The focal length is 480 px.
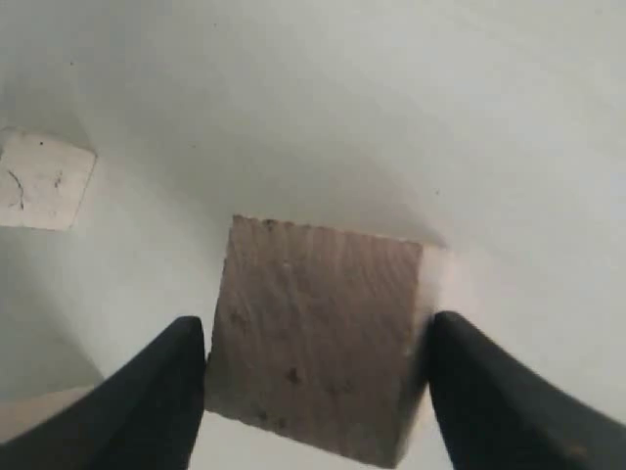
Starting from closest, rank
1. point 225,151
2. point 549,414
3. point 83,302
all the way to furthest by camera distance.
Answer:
point 549,414 < point 225,151 < point 83,302

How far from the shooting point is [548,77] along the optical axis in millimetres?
150

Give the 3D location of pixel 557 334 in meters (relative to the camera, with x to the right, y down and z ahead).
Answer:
(0.071, 0.034, 0.141)

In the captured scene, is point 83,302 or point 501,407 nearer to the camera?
point 501,407

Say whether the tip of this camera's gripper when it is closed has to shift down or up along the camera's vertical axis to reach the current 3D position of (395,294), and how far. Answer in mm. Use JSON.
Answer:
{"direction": "up", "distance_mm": 18}

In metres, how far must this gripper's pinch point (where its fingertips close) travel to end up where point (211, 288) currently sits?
0.083

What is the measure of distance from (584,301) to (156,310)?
15.7cm

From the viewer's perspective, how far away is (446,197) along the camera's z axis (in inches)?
6.23

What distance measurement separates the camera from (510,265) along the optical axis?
0.148 meters

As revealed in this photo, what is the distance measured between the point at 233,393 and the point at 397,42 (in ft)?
0.424

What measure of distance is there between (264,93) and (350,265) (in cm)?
11.2

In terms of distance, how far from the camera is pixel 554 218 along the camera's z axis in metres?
0.144

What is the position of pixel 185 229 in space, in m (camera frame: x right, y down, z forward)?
(-0.053, 0.005, 0.202)

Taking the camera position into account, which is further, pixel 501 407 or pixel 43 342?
pixel 43 342

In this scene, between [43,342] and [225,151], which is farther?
[43,342]

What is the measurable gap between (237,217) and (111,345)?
132 mm

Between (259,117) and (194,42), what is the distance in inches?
2.06

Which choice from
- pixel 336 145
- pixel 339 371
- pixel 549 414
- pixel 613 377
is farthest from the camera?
pixel 336 145

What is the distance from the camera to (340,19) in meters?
0.184

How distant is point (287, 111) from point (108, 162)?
0.095m

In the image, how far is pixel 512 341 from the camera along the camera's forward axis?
0.477ft

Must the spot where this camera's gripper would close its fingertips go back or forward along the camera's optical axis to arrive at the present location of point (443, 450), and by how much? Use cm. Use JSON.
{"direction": "forward", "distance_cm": 2.9}

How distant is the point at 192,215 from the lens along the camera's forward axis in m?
0.201

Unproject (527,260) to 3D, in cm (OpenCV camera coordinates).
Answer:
(6.5, 1.3, 14.6)

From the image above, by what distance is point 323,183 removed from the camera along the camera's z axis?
0.178m

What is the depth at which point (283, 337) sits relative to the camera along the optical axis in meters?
0.107

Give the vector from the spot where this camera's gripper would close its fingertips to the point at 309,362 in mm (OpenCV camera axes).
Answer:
(-2, -2, -16)
